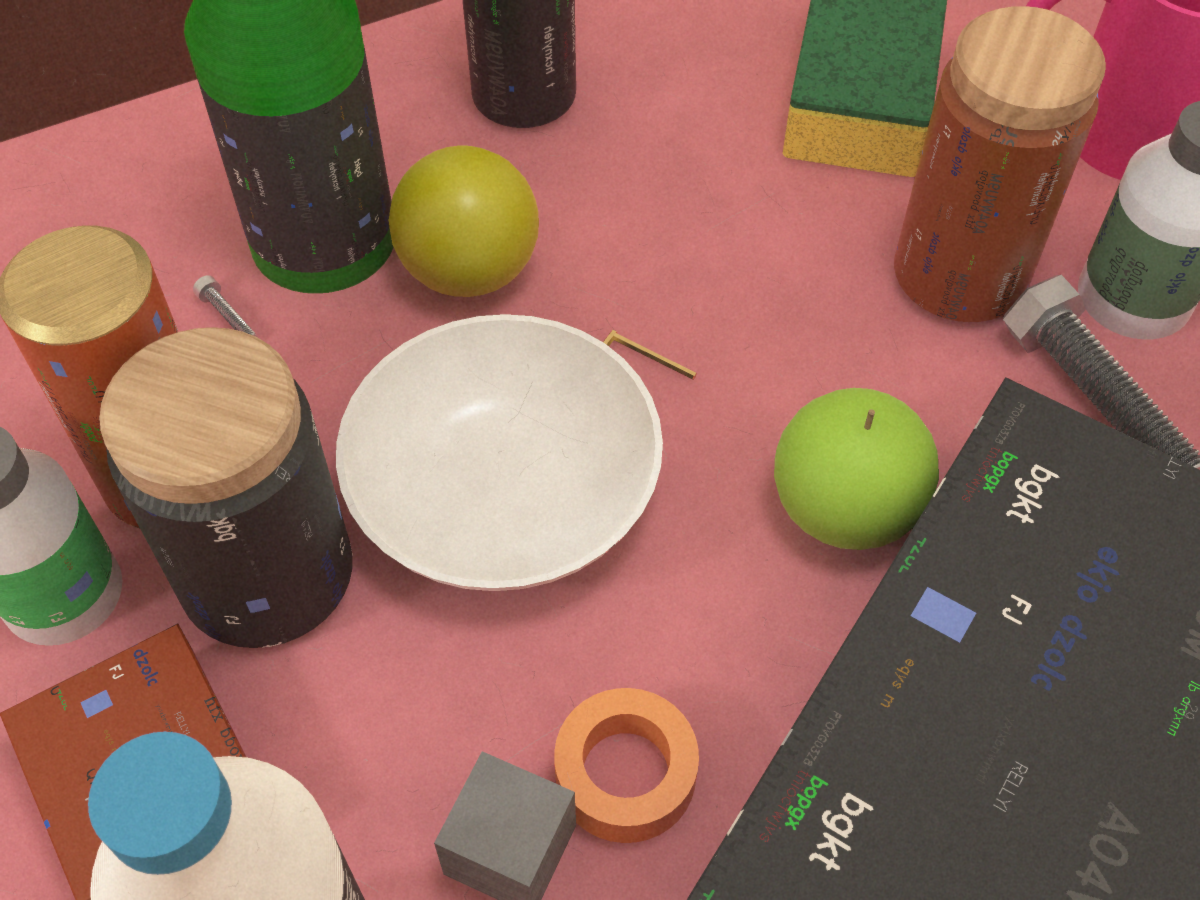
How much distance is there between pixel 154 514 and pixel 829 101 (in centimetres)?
37.2

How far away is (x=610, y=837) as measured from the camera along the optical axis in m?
0.52

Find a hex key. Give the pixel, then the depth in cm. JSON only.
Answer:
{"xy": [648, 353], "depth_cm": 64.2}

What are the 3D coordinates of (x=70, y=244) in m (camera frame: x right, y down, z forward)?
(-0.185, -0.072, 0.505)

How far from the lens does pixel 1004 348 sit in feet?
2.12

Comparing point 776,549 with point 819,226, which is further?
point 819,226

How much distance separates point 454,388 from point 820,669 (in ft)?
0.64

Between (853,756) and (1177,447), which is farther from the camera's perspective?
(1177,447)

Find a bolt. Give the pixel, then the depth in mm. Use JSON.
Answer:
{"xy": [1091, 365], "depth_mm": 614}

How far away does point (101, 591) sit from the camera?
0.56 m

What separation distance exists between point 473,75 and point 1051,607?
379mm

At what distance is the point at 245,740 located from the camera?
1.792 feet

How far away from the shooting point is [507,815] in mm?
494

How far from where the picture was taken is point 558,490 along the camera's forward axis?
1.975 feet

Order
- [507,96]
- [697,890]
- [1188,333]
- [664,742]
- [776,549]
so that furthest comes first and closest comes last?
[507,96] → [1188,333] → [776,549] → [664,742] → [697,890]

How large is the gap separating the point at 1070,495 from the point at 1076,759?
0.346 feet

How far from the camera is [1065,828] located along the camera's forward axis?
47.4 centimetres

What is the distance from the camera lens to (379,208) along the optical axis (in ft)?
2.13

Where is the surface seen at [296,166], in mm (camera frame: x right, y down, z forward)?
(-125, -117, 596)
